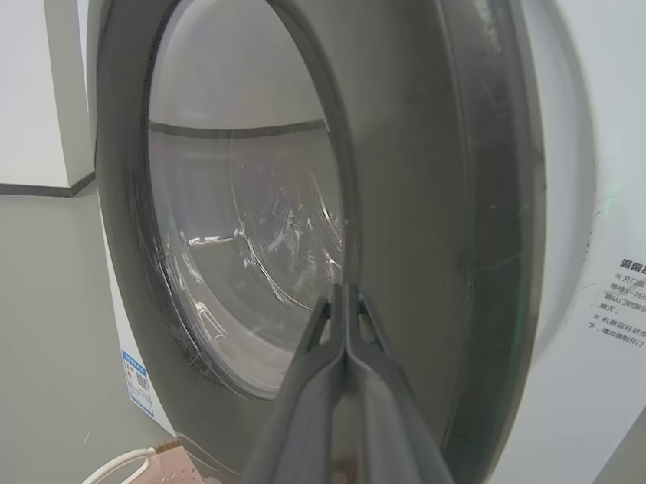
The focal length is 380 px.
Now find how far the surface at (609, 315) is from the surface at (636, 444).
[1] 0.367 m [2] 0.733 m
2
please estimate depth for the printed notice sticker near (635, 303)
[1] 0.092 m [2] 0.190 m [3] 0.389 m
2
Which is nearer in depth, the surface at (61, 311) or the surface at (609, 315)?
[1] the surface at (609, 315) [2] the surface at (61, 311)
1
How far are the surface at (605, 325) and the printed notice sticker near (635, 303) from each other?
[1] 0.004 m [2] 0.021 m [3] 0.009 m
2
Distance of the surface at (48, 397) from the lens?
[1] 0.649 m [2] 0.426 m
1
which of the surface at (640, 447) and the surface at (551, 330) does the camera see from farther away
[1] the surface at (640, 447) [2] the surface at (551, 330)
1
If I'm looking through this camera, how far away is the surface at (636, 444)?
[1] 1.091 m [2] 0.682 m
2
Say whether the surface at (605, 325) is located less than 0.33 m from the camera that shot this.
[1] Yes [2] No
1
